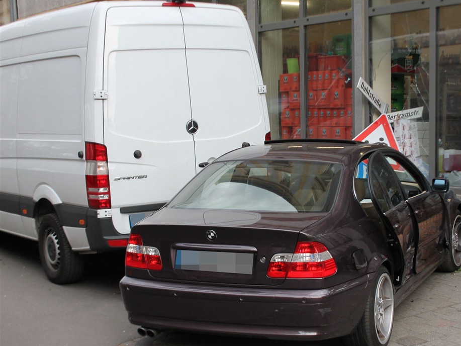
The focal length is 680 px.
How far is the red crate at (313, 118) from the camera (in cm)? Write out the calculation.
Edges: (313, 108), (312, 125)
Real span ~ 30.2 cm
Span in pixels = sqrt((313 - 312)**2 + (125 - 108)**2) = 17 px
Depth = focal length * real span / span in pixels = 680 * 30.2 / 17 = 1208.0 cm
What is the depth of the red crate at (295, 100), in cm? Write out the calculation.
Edges: (294, 91), (294, 108)
Real span ~ 31.2 cm
Span in pixels = 108 - 91 = 17 px
Depth = focal length * real span / span in pixels = 680 * 31.2 / 17 = 1248.0 cm
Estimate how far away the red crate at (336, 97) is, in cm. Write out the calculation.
Edges: (340, 87), (340, 108)
Real span ~ 33.9 cm
Span in pixels = 108 - 87 = 21 px
Depth = focal length * real span / span in pixels = 680 * 33.9 / 21 = 1097.7 cm
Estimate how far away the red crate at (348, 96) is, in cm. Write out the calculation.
Edges: (348, 87), (348, 106)
Real span ~ 31.6 cm
Span in pixels = 106 - 87 = 19 px
Depth = focal length * real span / span in pixels = 680 * 31.6 / 19 = 1130.9 cm
